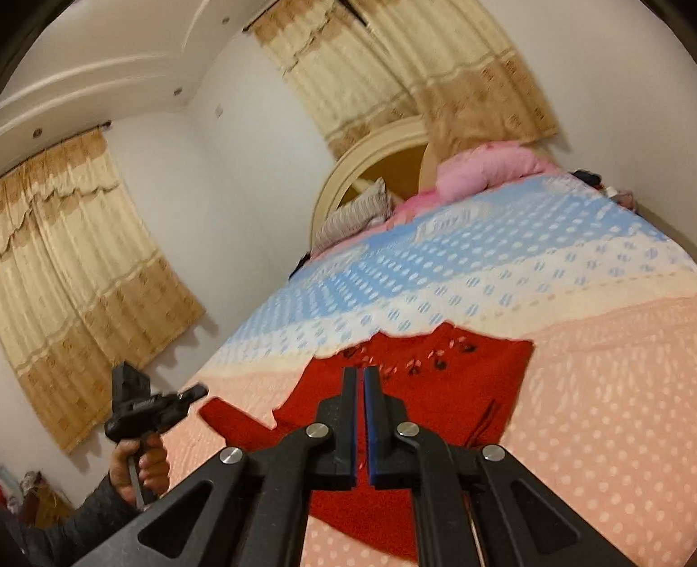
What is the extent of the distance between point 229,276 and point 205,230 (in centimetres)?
45.2

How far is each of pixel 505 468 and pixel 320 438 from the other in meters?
0.058

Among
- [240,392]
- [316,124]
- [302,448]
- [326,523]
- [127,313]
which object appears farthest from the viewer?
[316,124]

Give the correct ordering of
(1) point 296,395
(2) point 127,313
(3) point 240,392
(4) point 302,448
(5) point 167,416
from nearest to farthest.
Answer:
(4) point 302,448 → (5) point 167,416 → (1) point 296,395 → (3) point 240,392 → (2) point 127,313

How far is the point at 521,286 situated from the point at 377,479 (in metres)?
0.494

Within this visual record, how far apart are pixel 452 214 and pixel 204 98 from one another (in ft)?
8.635

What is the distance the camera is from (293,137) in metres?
1.967

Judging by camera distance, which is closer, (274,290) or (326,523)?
(326,523)

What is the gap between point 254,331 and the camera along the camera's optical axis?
1.095m

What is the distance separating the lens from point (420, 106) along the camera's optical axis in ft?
4.742

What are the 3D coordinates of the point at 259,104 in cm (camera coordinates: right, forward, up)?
(-75.3, 191.5, 151.7)

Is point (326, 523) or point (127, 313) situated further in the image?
point (127, 313)

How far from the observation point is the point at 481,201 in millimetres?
1028

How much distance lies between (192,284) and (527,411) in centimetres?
219.3

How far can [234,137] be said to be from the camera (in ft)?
7.078

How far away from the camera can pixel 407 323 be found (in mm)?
562

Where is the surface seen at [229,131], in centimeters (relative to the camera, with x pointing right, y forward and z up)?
(-110.2, 214.3, 142.7)

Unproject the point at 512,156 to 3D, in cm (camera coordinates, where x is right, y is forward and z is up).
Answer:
(76.6, 105.6, 61.7)

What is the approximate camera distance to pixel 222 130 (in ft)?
7.098

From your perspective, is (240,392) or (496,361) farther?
(240,392)

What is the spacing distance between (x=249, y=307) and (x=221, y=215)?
2.829 ft

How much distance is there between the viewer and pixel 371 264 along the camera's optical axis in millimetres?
1039

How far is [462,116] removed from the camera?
1376mm
